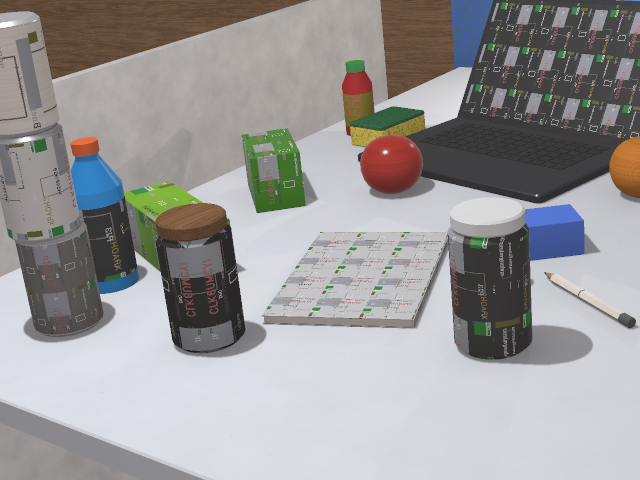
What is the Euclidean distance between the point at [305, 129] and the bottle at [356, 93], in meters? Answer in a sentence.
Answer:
From the point at [305, 129] to the bottle at [356, 93] it is 0.37 m.
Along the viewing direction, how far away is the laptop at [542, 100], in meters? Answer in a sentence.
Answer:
Measured from the camera, the laptop at [542, 100] is 1.61 m away.
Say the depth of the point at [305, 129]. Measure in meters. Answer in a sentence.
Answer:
The z-distance from the camera to the point at [305, 129] is 2.04 m.
